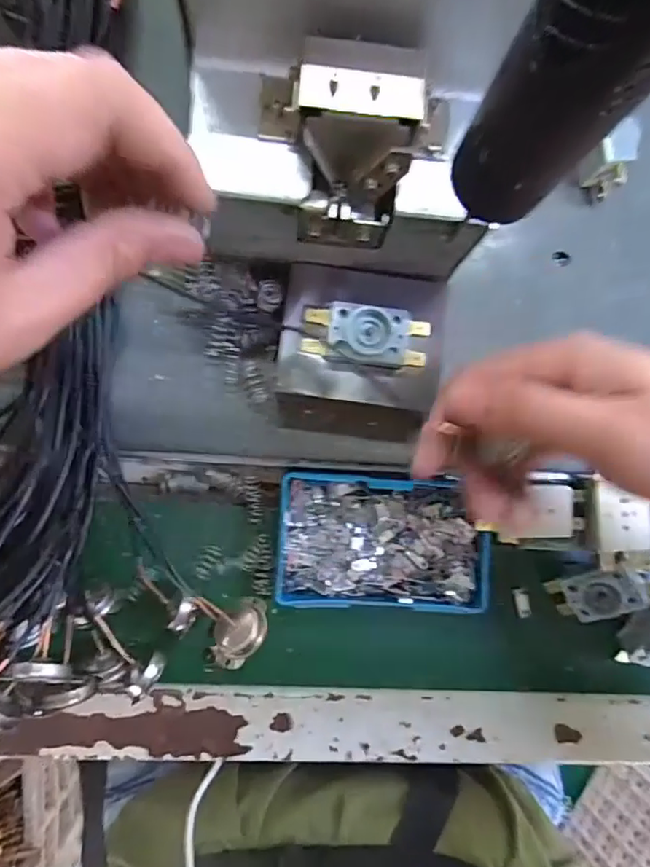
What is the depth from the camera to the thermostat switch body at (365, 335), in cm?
26.8
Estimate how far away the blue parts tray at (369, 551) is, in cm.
30.6
